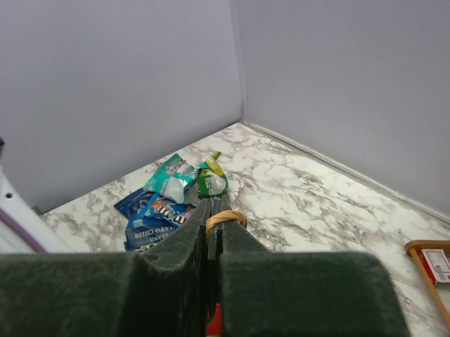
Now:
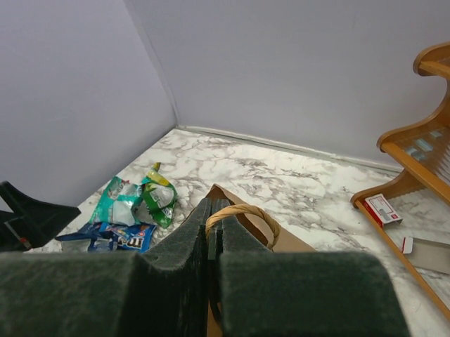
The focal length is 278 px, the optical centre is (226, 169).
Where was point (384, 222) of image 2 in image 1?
[437, 281]
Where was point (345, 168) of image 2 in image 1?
[406, 211]
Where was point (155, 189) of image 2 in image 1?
[211, 177]
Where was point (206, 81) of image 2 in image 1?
[284, 85]
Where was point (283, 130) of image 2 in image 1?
[348, 154]
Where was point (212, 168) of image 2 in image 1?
[267, 171]
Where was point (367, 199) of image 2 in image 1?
[424, 250]
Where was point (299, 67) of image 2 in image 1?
[387, 95]
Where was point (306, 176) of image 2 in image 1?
[361, 206]
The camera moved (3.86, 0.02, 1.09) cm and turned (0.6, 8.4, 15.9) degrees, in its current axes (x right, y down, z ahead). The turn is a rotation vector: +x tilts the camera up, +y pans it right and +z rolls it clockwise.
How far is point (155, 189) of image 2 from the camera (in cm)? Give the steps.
Match in image 1: (211, 177)
Lens distortion: small
Corrected for the turn = (211, 177) rotated by (-0.6, -8.4, -15.9) degrees = (173, 190)
Disparity in x = 173 - 155 = 18 px
Pixels from centre = 173 - 226 = -53 px
Depth = (focal length * move right - pixels from centre * move ahead) / disparity = (278 * 3.86 - (-53) * 1.09) / 18 = (1073.08 - (-57.77)) / 18 = 1130.85 / 18 = 62.8 cm
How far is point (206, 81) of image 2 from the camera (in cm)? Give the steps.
Match in image 1: (284, 85)
Lens distortion: small
Corrected for the turn = (284, 85) rotated by (-0.6, -8.4, -15.9) degrees = (219, 82)
Disparity in x = 219 - 206 = 13 px
Pixels from centre = 219 - 226 = -7 px
Depth = (focal length * move right - pixels from centre * move ahead) / disparity = (278 * 3.86 - (-7) * 1.09) / 13 = (1073.08 - (-7.63)) / 13 = 1080.71 / 13 = 83.1 cm
